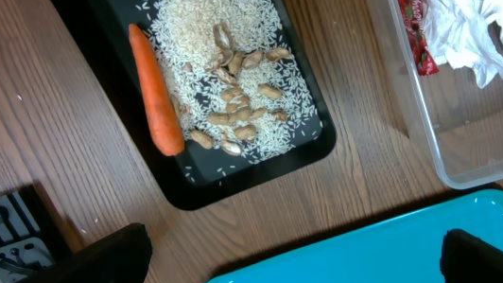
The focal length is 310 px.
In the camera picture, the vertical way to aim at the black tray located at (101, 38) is up.
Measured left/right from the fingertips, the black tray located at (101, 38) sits 0.194 m left.
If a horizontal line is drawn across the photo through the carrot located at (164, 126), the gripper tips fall below it.
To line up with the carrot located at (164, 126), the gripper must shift left.
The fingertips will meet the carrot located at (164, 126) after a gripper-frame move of 0.133 m left, 0.058 m down and 0.208 m forward.
